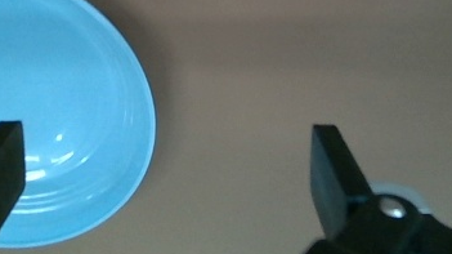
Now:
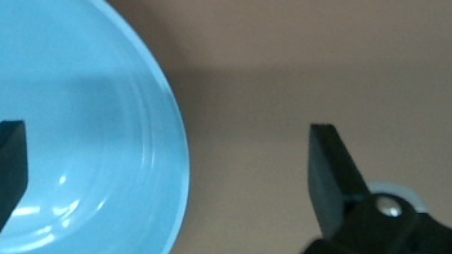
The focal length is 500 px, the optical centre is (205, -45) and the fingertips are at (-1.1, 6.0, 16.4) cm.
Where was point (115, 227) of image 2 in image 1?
[102, 167]
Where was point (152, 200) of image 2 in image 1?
[130, 146]
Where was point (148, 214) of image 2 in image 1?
[127, 156]
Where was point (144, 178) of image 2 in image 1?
[125, 133]
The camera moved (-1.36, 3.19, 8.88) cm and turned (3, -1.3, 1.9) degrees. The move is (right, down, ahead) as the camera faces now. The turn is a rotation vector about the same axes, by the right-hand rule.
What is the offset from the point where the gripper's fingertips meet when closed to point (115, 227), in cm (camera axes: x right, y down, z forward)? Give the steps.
Same point in image 1: (102, 167)
Lens distortion: small
With the camera's turn undone = (102, 167) rotated by (-3, 1.3, -1.9) degrees = (119, 201)
Shift in y = 201 - 227 = -26 px
Pixels from centre = 201 - (-45) = 246 px
Depth = (focal length · move down - pixels from centre · move ahead) / shift = (500 · 3.19 - 246 · 8.88) / (-26) = (1595 - 2184.48) / (-26) = -589.48 / (-26) = 22.7 cm
Right of the camera = (x - centre x) · depth / focal length = (115 - 205) · 22.7 / 500 = -4.1 cm
Down from the camera = (y - centre y) · depth / focal length = (227 - (-45)) · 22.7 / 500 = 12.3 cm
Offset = (right, down, depth) - fingertips = (-4.1, 12.3, 22.7) - (-1.1, 6.0, 16.4) = (-3.0, 6.3, 6.3) cm
Would the fingertips close on that exact spot? no
